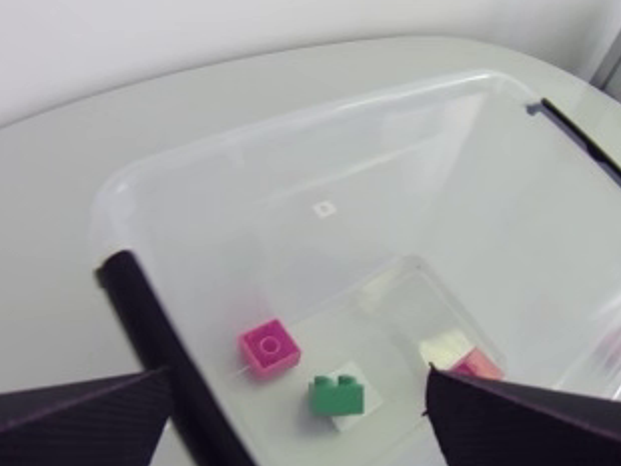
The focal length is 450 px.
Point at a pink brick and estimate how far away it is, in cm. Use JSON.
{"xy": [271, 345], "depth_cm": 30.7}
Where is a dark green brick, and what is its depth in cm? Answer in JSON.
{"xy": [335, 397], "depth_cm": 29.1}
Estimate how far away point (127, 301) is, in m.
0.13
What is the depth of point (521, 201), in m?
0.30
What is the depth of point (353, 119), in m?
0.22
